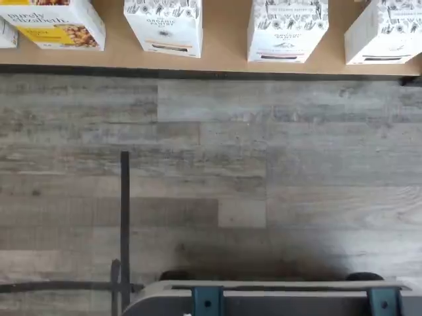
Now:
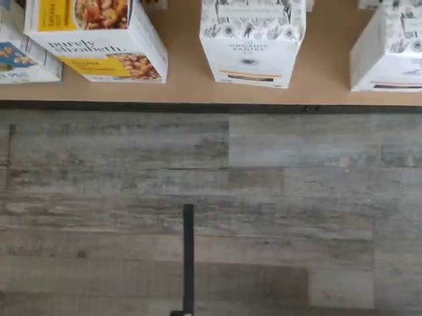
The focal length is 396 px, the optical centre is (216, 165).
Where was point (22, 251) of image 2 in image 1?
out of view
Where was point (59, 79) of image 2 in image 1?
[15, 45]
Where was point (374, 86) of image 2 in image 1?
[261, 57]
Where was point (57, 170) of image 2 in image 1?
[13, 123]
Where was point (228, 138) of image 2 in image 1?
[157, 98]
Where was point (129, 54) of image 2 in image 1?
[71, 25]
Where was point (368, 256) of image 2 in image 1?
[263, 189]
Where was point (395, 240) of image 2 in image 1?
[282, 176]
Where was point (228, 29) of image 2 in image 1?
[144, 7]
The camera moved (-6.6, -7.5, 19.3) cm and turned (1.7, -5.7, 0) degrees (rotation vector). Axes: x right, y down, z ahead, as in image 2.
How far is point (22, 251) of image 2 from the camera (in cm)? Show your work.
Same point in image 1: out of view, so can't triangulate
Depth by eye: about 74.3 cm
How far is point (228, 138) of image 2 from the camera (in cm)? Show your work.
Same point in image 1: (157, 98)
Lens distortion: small
With the camera's turn undone = (157, 98) rotated by (-1.7, 5.7, 0) degrees = (197, 111)
Shift in x = 197 - 228 = -31 px
Pixels from centre = 197 - 216 = -19 px
Depth = (focal length * move right - pixels from centre * move ahead) / shift = (396 * (-6.6) - (-19) * 19.3) / (-31) = (-2613.6 - (-366.7)) / (-31) = -2246.9 / (-31) = 72.5 cm
